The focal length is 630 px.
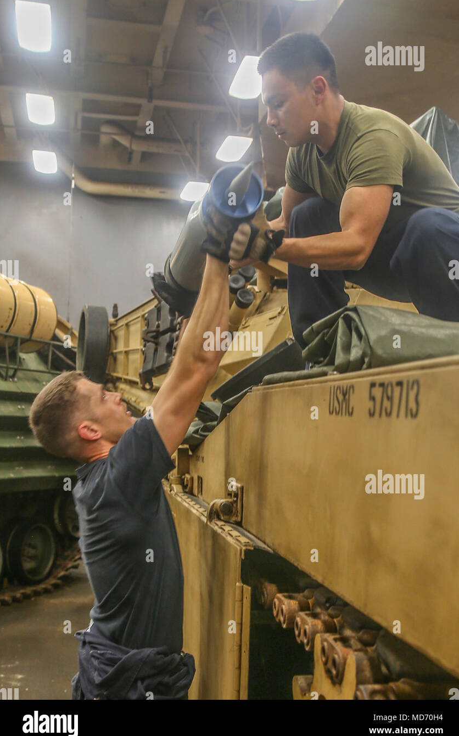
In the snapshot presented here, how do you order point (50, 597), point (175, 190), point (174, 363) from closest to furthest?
point (174, 363) < point (50, 597) < point (175, 190)

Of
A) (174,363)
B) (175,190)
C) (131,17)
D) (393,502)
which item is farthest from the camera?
(175,190)

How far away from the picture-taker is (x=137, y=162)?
41.4ft

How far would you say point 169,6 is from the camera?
827 centimetres

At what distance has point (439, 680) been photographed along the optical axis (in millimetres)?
1342

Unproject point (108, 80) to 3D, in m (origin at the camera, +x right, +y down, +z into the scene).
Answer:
(-2.02, -4.83, 10.55)

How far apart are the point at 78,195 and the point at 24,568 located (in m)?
8.82

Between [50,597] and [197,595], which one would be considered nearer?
[197,595]

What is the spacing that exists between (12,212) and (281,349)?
1169cm

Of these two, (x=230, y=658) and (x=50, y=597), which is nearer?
(x=230, y=658)

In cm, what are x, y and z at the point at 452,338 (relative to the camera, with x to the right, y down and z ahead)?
(49, -7, 138)

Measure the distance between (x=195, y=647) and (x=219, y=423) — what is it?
986 mm

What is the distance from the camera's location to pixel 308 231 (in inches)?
95.1

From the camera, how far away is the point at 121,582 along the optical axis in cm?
210

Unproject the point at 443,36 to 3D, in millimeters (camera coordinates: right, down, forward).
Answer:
(1678, -2603, 4916)

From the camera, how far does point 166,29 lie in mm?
8807

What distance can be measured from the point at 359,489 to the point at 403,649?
36 centimetres

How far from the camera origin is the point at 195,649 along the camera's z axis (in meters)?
2.72

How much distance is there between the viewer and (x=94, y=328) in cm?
828

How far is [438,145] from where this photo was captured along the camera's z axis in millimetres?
2645

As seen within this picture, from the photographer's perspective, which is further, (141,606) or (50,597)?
(50,597)

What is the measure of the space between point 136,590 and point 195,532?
0.67m

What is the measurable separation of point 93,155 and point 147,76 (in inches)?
121
